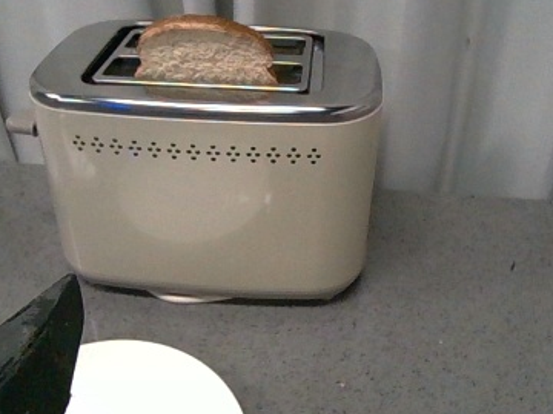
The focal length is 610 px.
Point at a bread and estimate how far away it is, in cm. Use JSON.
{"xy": [186, 48], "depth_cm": 40.7}
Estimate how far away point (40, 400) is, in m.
0.084
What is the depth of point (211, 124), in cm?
39.4
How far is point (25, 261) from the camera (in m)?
0.532
